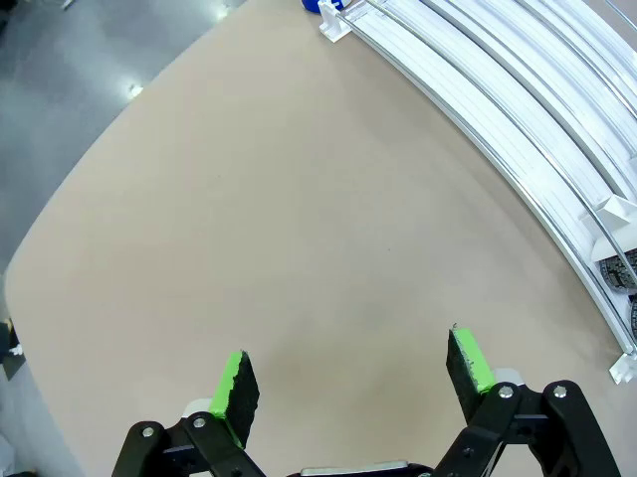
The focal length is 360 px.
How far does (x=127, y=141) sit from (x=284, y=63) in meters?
0.166

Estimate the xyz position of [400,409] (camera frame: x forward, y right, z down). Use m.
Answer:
(0.232, 0.058, 0.118)

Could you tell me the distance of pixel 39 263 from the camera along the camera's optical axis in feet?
1.052

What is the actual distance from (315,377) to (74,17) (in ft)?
8.707

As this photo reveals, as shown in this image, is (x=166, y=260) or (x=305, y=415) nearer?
(x=305, y=415)

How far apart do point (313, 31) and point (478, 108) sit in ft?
0.511

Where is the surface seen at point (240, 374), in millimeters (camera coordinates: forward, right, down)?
(136, -31, 53)

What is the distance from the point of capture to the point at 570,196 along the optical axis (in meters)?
0.216

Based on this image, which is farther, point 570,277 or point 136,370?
point 136,370

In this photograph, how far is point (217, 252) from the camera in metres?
0.273

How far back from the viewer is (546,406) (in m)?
0.090

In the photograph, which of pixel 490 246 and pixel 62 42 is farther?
pixel 62 42

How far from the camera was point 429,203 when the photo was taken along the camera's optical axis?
244 millimetres

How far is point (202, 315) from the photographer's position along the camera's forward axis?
270 mm

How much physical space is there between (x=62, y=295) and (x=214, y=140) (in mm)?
230

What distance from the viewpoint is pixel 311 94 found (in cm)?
27.2

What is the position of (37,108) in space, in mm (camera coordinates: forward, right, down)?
(1560, -1663, -793)

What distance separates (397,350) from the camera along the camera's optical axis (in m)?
0.238

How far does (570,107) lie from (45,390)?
59.2 centimetres

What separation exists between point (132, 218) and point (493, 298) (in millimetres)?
301

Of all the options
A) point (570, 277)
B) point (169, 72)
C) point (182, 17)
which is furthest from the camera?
point (182, 17)

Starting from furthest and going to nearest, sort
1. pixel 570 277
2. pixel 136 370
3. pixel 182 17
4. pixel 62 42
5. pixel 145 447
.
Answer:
pixel 62 42, pixel 182 17, pixel 136 370, pixel 570 277, pixel 145 447

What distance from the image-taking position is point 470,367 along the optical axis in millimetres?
118
